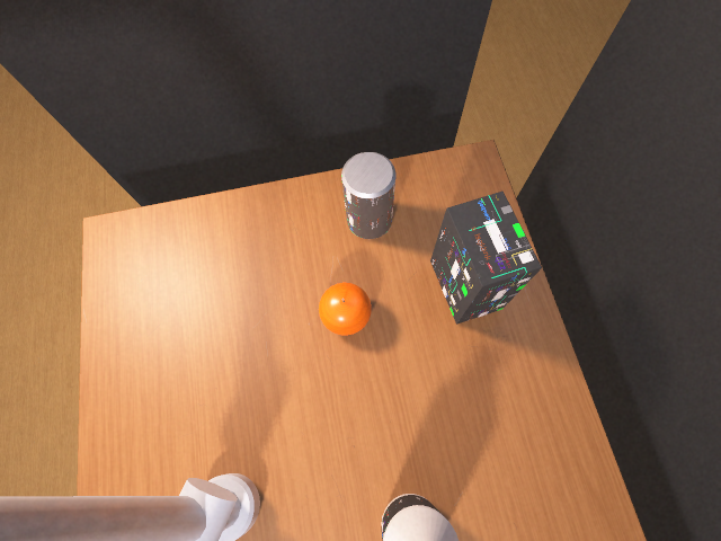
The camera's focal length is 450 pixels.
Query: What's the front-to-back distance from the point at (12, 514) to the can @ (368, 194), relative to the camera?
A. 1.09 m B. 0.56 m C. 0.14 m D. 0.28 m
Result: D.
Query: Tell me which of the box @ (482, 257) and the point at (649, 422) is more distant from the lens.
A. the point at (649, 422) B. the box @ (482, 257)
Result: A.
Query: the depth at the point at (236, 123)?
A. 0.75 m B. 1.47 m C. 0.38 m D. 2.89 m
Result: A.
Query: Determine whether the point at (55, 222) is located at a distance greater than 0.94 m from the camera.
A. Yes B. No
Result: A.
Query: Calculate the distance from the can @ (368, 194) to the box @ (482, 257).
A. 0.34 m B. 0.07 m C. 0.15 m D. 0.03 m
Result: C.
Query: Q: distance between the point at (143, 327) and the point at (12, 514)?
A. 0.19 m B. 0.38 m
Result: B.
